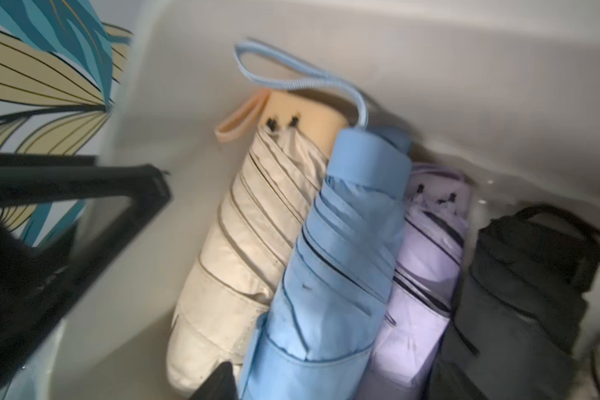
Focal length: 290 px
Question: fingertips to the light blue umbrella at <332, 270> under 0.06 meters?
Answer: yes

